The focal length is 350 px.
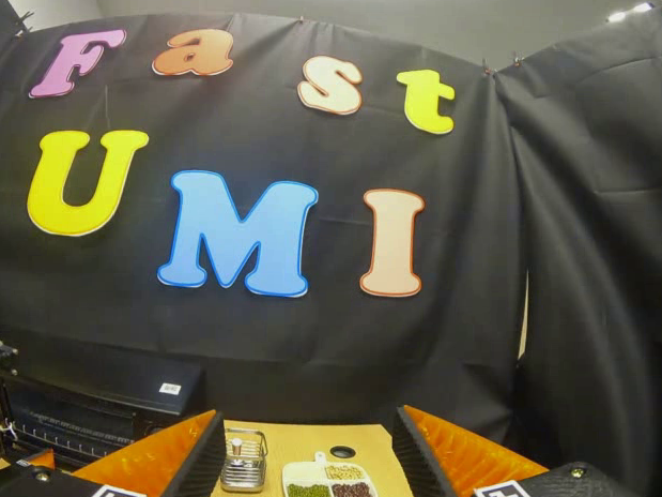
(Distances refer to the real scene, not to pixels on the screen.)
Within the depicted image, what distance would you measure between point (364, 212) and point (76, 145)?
2.573 feet

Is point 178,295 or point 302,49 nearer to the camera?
point 178,295

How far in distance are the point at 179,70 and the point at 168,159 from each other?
0.334 meters

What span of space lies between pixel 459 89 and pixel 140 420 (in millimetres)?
1329

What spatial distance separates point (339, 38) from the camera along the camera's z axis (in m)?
0.960

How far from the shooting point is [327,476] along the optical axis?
47.1 cm

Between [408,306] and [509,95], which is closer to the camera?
[408,306]

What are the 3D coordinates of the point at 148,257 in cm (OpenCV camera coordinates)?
(-41.4, 1.8, 70.6)

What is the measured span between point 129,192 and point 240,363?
528 mm

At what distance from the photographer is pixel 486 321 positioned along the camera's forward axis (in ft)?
2.729

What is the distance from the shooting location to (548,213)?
82.7cm

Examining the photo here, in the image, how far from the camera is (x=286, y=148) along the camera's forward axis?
82.3cm

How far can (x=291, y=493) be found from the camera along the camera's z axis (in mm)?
411

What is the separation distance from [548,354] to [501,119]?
0.851 meters

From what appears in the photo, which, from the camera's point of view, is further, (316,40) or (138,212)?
(316,40)

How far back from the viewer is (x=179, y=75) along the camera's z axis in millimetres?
782

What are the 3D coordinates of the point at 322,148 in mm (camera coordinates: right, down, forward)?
(-19, -290, 848)

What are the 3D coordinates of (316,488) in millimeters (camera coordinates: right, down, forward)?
(-16, 437, 429)

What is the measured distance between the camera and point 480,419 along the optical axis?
76.5cm

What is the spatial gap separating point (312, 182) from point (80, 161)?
606 mm

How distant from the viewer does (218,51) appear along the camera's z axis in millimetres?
827
